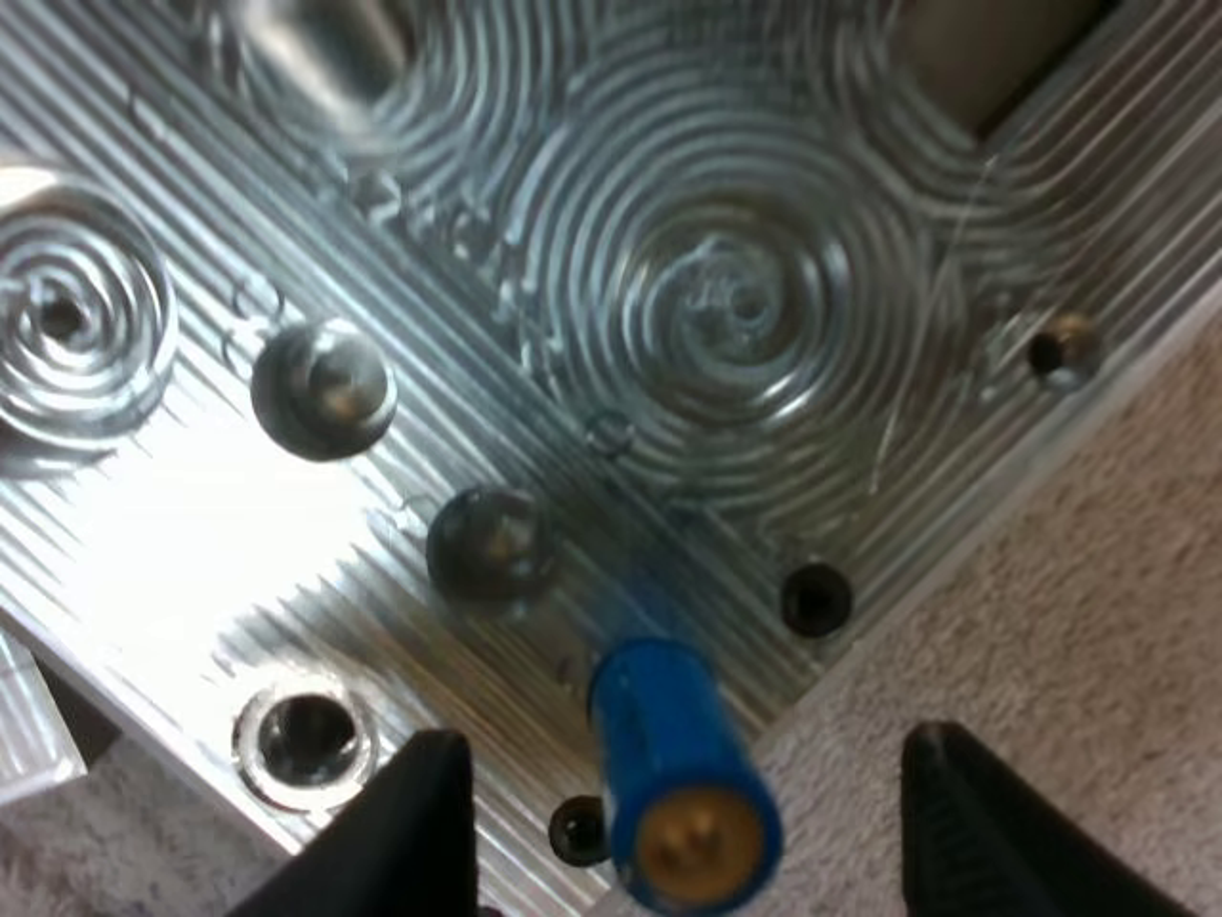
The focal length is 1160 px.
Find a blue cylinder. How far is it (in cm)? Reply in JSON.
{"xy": [694, 820], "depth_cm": 11.8}
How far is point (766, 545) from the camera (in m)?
0.161
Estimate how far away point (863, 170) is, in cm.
15.3
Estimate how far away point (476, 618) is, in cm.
15.9
